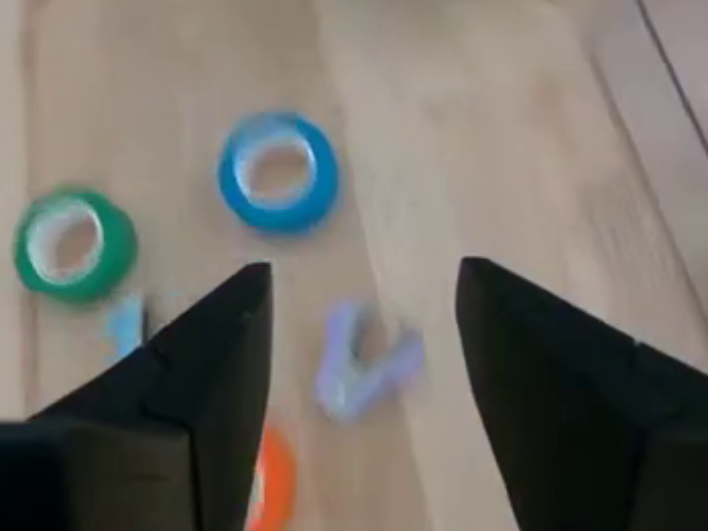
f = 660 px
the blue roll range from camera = 13.2 inches
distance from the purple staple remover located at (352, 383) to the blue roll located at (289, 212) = 3.5 inches
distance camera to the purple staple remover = 12.1 inches
